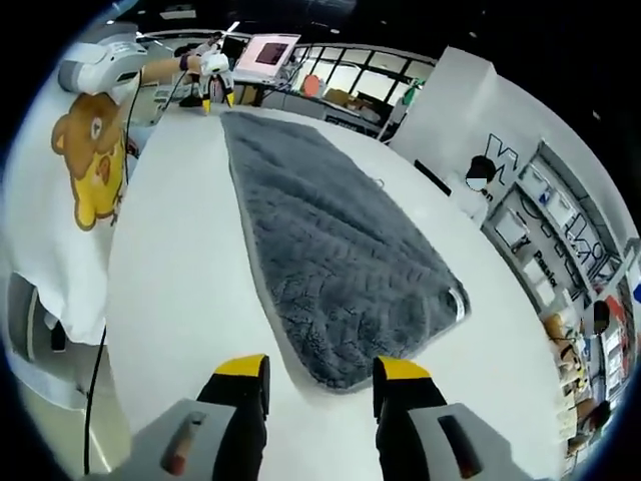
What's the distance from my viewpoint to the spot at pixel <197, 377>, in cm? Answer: Approx. 13 cm
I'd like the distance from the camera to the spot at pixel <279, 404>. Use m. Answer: Approx. 0.14 m
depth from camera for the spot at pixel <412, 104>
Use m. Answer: Approx. 2.07 m
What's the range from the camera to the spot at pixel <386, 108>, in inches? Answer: Approx. 89 in
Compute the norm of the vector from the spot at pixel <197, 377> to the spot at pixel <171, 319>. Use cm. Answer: Approx. 6 cm
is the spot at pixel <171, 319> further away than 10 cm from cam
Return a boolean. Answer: True
